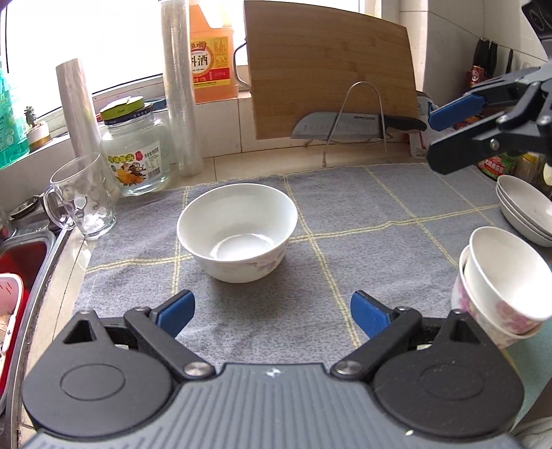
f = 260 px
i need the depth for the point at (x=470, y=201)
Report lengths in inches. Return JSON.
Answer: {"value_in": 13.7}
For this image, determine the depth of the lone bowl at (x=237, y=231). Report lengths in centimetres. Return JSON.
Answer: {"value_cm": 28.1}
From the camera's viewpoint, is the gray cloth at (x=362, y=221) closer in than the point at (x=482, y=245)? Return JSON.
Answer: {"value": false}
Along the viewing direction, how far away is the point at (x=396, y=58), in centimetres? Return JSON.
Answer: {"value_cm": 39.0}
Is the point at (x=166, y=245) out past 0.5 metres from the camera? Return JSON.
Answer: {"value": false}
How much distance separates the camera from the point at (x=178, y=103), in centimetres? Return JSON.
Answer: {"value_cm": 33.9}
